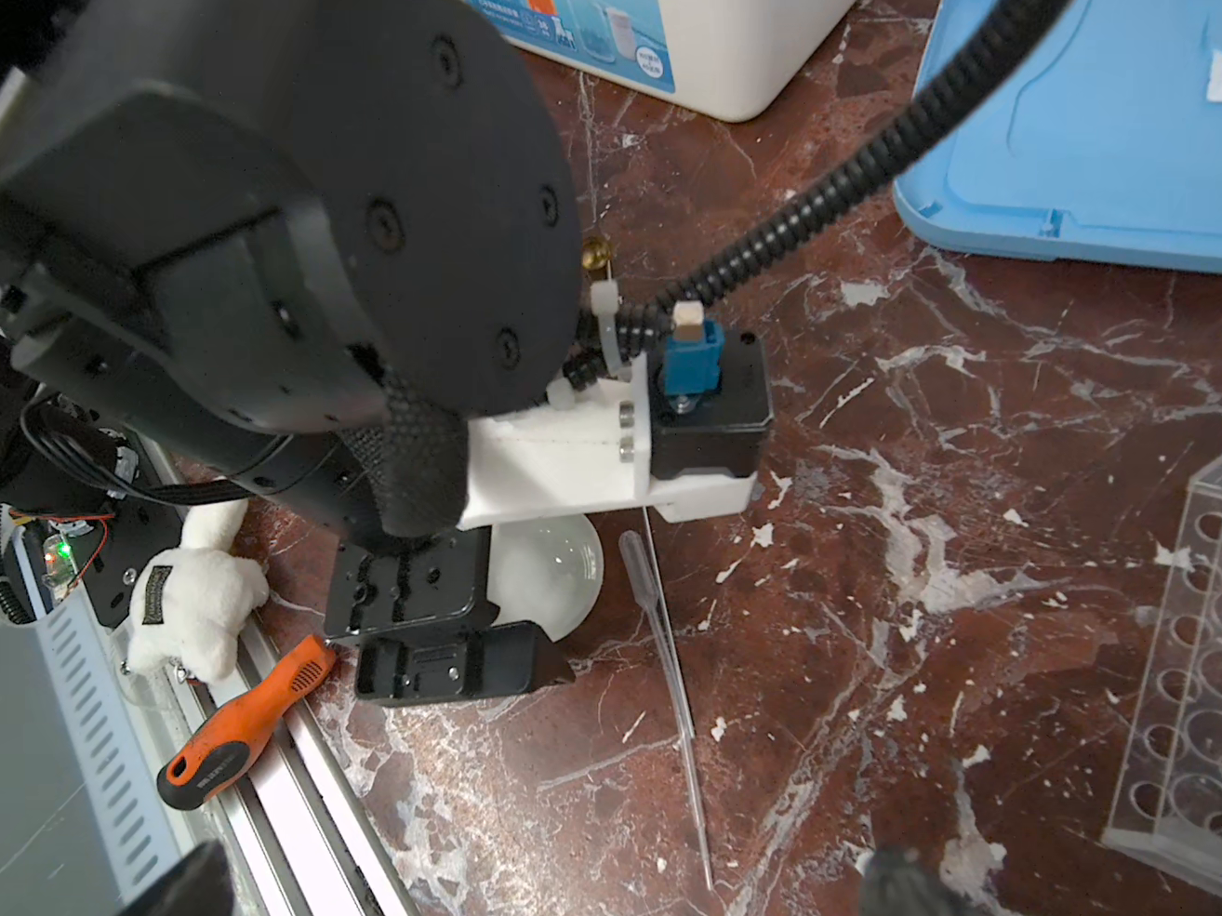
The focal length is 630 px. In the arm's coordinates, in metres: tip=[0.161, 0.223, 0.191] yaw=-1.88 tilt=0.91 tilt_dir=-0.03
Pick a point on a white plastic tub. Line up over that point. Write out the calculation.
White plastic tub: pixel (694, 26)
Going straight down, the gripper lands at: (685, 822)
Gap right in the picture: about 0.048 m
Gap up in the picture: about 0.341 m
Picture right, in the arm's axes = (cos(yaw), sin(yaw)) = (cos(-1.88), sin(-1.88)) = (-0.304, -0.953)
Picture up, in the arm's axes = (-sin(yaw), cos(yaw)) = (0.953, -0.304)
Move = gap right * picture right + gap up * picture up = 0.048 * (-0.304, -0.953) + 0.341 * (0.953, -0.304) = (0.310, -0.149) m
New position = tip + move = (0.161, 0.223) + (0.310, -0.149) = (0.471, 0.074) m
Length of the move = sqrt(0.310^2 + (-0.149)^2) = 0.344 m
Already lined up (within 0.02 m)? 0.344 >= 0.02, so no
